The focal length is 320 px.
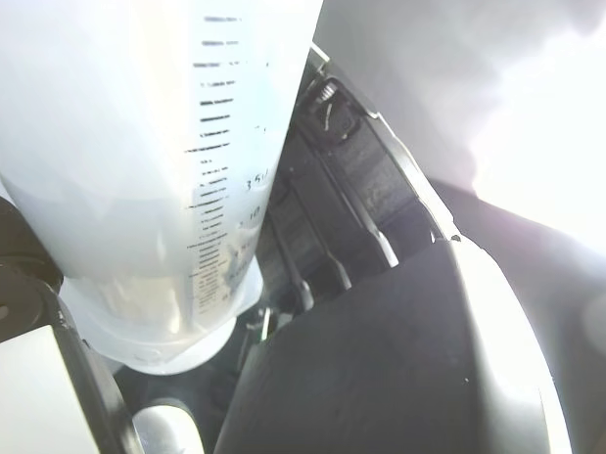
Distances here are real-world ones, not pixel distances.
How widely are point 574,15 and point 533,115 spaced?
0.287 ft

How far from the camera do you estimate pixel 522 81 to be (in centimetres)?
29.9

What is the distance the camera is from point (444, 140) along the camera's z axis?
36.4 centimetres

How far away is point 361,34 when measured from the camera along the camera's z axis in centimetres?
33.5

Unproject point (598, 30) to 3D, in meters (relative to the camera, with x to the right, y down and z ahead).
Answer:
(0.254, -0.169, 0.255)

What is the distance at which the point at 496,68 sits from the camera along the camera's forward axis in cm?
30.3

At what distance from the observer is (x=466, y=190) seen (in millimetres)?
384

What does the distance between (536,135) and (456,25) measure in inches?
5.43

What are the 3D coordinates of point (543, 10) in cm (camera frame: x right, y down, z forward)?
(20.8, -18.8, 26.2)

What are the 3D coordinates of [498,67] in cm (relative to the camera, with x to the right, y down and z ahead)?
(19.1, -15.6, 30.1)

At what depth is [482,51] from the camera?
0.30 m

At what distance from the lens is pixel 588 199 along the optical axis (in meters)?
0.32

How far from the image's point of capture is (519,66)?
293mm

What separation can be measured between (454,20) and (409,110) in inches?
3.69

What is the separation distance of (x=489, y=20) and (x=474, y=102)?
7.5 centimetres

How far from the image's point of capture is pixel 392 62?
342mm

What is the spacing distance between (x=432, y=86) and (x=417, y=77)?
0.02m

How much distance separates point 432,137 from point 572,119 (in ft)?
0.44
